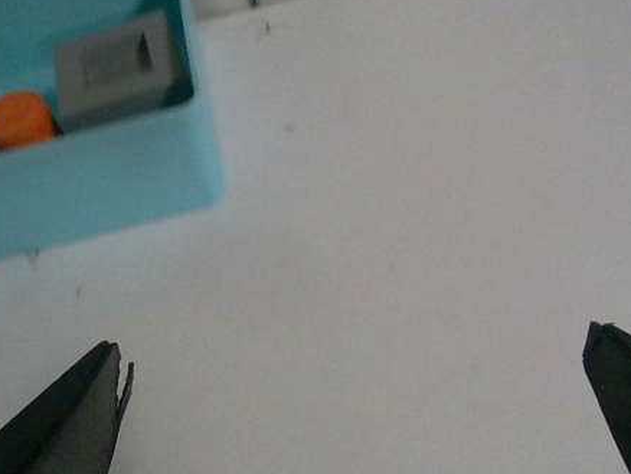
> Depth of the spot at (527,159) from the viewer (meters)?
approximately 0.422 m
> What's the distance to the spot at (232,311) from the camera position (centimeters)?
approximately 37.5 cm
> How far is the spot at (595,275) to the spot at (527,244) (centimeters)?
approximately 4.4 cm
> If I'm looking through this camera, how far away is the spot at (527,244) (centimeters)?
approximately 38.2 cm
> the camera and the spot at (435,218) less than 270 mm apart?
no
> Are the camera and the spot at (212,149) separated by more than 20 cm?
yes
